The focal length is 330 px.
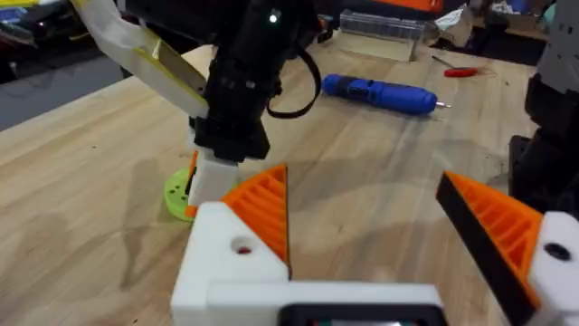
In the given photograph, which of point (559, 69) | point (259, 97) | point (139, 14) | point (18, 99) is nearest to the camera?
point (139, 14)

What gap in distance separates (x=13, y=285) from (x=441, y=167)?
20.37 inches

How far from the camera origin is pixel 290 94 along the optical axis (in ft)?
2.09

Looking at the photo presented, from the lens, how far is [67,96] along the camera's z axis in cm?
139.3

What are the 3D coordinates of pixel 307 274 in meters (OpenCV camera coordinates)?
(0.020, 0.107, 0.327)

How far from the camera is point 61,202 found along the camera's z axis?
394mm

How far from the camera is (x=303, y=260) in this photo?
0.34 m

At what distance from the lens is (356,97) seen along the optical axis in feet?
1.99

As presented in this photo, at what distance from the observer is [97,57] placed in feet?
4.65

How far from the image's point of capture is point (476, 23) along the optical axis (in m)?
1.58

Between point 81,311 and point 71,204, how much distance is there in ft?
0.50

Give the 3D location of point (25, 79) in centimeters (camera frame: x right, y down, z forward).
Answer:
(-100.5, -33.5, 126.7)

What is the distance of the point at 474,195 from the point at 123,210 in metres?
0.37

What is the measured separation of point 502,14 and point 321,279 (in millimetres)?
1780

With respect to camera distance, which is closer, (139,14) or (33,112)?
(139,14)

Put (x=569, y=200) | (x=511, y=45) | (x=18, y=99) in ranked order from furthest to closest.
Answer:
(x=511, y=45) > (x=18, y=99) > (x=569, y=200)

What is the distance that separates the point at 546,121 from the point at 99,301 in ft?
1.64

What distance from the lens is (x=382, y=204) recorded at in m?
0.41

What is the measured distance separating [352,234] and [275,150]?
0.593 ft

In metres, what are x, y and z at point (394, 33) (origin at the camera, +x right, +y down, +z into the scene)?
(0.251, -0.309, 0.765)

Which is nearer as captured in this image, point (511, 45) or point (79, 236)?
point (79, 236)

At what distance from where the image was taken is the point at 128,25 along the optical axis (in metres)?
0.24

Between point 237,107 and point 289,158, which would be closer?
point 237,107
